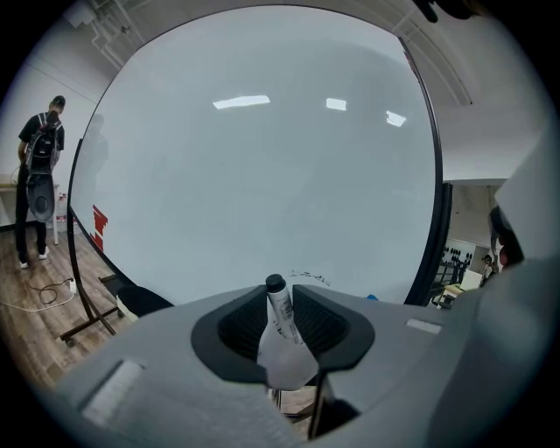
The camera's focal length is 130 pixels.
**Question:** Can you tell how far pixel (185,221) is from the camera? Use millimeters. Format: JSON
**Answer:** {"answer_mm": 147}

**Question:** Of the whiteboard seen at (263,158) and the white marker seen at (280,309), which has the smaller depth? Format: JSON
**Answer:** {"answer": "white marker"}

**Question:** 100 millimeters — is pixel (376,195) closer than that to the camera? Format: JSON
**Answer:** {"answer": false}

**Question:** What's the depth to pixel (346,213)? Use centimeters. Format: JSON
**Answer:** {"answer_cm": 13.7}

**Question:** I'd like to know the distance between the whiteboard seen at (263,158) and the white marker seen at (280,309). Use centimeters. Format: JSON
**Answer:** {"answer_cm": 15.3}

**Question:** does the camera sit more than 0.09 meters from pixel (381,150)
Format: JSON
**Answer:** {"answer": true}

